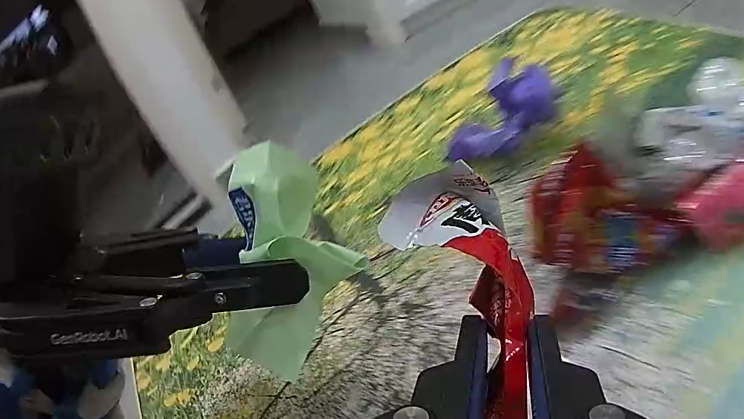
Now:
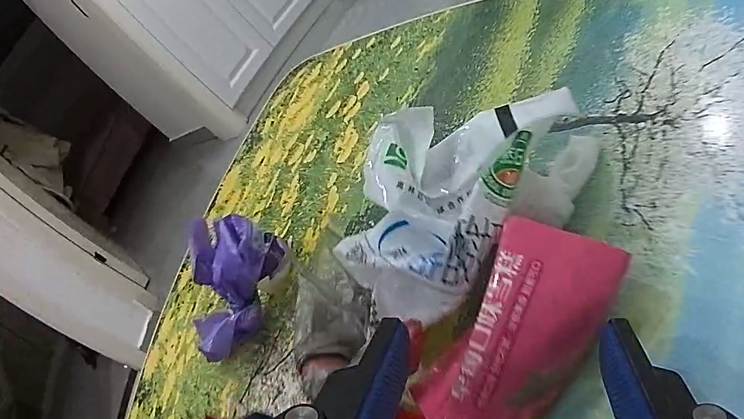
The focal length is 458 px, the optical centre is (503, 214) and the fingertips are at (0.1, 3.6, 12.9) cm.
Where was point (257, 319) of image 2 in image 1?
[516, 147]
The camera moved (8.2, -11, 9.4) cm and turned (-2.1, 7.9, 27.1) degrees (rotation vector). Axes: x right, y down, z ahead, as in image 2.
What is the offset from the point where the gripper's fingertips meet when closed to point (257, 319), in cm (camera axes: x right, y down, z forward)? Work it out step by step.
Same point in image 1: (516, 147)
Lens distortion: too large to triangulate
Depth ≈ 22.8 cm
Right of the camera ≈ -14.0 cm
Down from the camera ≈ 6.0 cm
From the fingertips = (right, down, depth) - fingertips = (-14.0, 6.0, 22.8) - (0.1, 3.6, 12.9) = (-14.1, 2.4, 9.9) cm
Between the fingers? no
